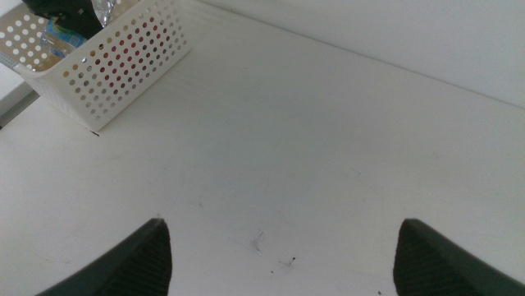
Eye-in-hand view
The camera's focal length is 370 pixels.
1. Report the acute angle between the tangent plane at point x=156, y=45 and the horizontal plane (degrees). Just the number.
85
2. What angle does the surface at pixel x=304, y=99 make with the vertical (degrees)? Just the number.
90
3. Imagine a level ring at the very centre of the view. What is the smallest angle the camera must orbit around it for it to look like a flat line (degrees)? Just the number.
54
